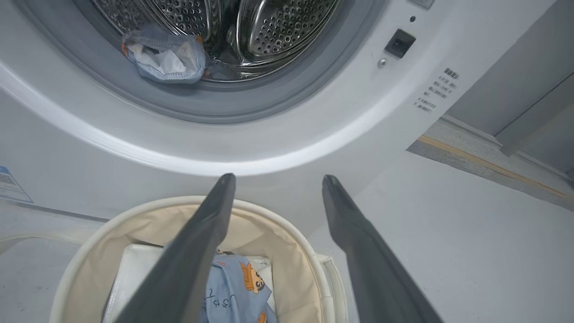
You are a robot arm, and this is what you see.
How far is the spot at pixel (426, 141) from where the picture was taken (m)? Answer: 1.09 metres from the camera.
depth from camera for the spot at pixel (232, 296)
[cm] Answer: It's roughly 27 centimetres from the lens.
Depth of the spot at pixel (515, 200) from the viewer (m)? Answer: 1.21 metres or so.
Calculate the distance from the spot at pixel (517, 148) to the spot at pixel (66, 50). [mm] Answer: Roughly 2027 millimetres.
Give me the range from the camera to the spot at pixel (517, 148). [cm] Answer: Estimated at 133 centimetres.
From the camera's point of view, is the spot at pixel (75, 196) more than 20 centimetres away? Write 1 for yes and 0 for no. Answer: 1
